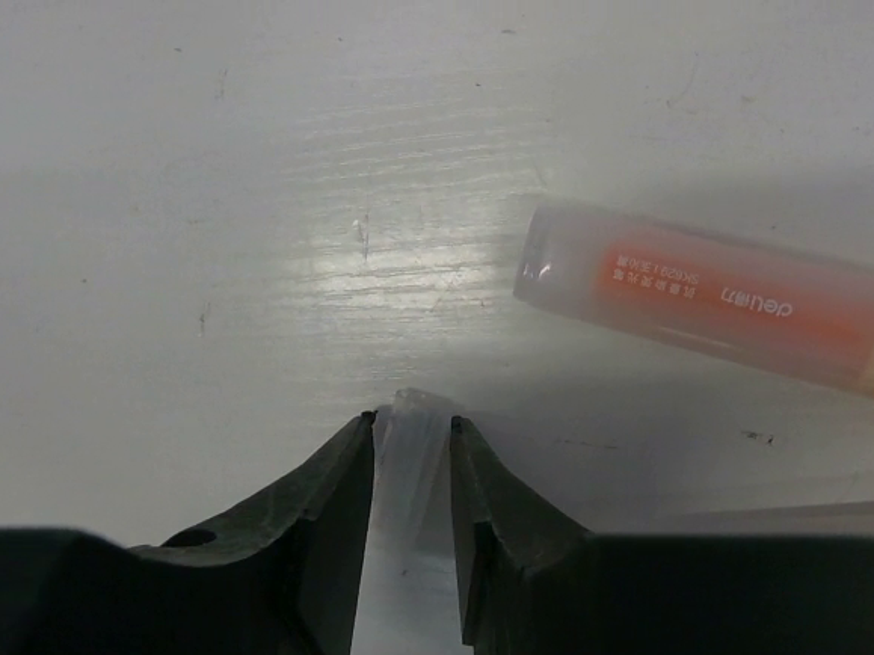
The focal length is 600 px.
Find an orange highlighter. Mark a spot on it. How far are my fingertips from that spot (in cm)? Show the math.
Where the fingertips would meet: at (409, 434), depth: about 14.9 cm
Orange highlighter: at (707, 298), depth: about 12.2 cm
Ahead = object depth - fingertip depth = 12.2 - 14.9 = -2.7 cm
Right of the fingertips: about 6.2 cm
Down from the fingertips: about -3.1 cm
Straight-line distance = sqrt(ahead^2 + right^2 + down^2) = sqrt((-2.7)^2 + 6.2^2 + (-3.1)^2) = 7.4 cm
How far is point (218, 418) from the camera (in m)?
0.16
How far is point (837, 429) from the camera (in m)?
0.13
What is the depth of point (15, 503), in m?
0.18
